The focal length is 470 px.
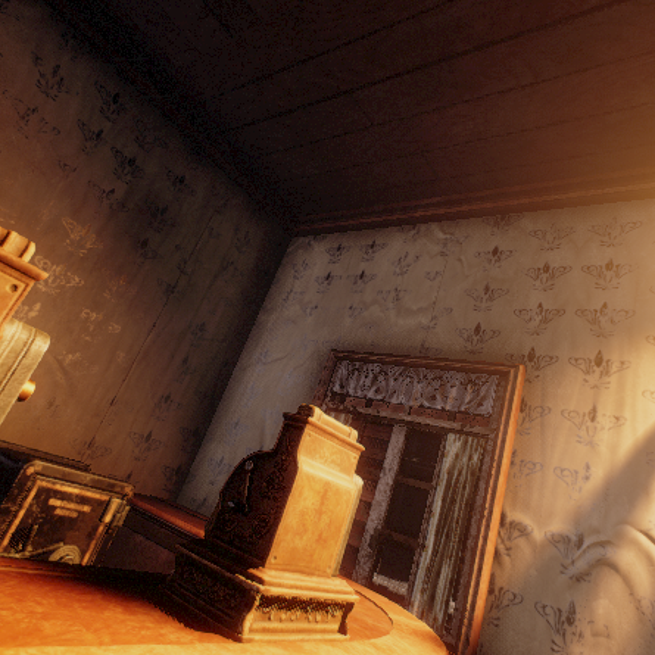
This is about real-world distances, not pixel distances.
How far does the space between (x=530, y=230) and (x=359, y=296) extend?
149 centimetres

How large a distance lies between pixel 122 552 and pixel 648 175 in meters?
4.17

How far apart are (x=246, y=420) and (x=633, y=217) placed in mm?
3361

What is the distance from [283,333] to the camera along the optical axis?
445cm

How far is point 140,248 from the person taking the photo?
152 inches

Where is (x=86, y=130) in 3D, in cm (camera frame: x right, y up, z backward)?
(-173, 144, -352)

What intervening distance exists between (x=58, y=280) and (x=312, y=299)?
200cm

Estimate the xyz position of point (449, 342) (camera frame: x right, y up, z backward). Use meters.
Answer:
(0.89, -0.10, -3.34)

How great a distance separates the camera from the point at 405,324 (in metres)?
3.65

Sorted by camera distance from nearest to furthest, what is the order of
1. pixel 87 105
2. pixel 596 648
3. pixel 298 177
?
pixel 596 648 → pixel 87 105 → pixel 298 177

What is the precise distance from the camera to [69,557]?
8.96ft

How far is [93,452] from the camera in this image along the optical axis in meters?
3.69

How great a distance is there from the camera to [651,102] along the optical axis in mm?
2542

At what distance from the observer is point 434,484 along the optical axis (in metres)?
2.95

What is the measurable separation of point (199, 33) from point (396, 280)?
7.59 feet

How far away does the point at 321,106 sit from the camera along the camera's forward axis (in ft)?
11.5

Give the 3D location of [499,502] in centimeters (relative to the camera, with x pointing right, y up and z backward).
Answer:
(97, -98, -260)

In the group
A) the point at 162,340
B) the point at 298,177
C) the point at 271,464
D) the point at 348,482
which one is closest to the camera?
the point at 271,464

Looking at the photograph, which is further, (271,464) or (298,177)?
(298,177)

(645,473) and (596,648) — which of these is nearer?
(596,648)

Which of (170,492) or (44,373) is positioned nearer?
(44,373)

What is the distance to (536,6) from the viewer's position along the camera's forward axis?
2.32 metres

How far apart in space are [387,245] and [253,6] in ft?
6.75
